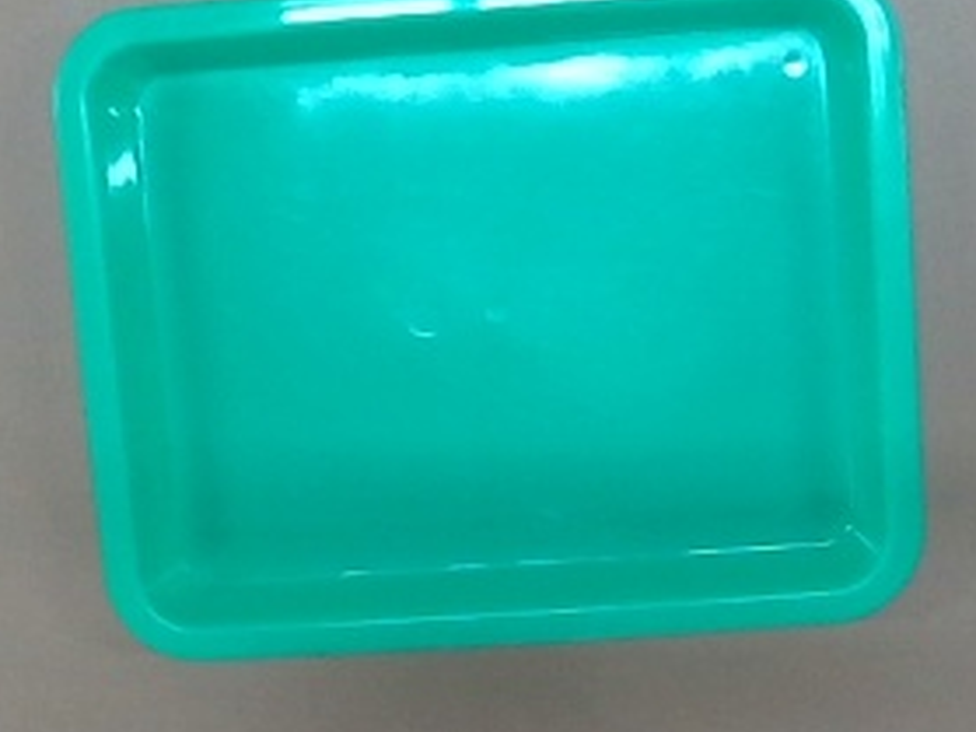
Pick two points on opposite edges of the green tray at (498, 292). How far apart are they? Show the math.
Actual size ≈ 32.9 cm
Edges: (81, 345), (911, 281)
Size in pixels = √((911 − 81)² + (345 − 281)²) = 832 px
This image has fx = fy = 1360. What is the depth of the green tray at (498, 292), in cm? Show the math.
Distance = focal length × actual size / size in pixels = 1360 × 32.9 / 832 = 53.8 cm
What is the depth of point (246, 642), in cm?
55.1
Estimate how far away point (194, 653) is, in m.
0.55
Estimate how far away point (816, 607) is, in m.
0.55
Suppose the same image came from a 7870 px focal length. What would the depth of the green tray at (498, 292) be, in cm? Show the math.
Distance = focal length × actual size / size in pixels = 7870 × 32.9 / 832 = 311.2 cm
